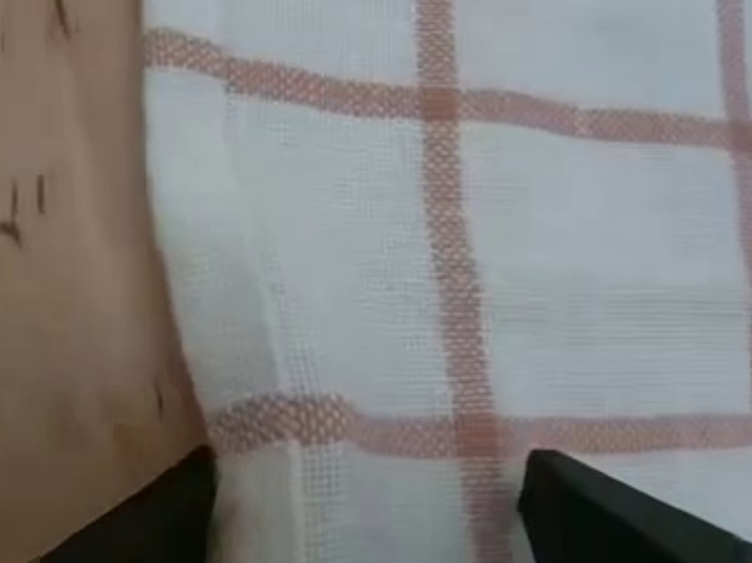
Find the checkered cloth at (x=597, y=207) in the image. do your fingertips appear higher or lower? Lower.
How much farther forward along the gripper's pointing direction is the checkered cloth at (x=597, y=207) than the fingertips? 1.4 inches.
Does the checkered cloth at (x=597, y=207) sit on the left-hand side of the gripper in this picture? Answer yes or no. No.
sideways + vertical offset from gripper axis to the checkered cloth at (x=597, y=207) Right by 1.5 inches, then up by 1.5 inches.
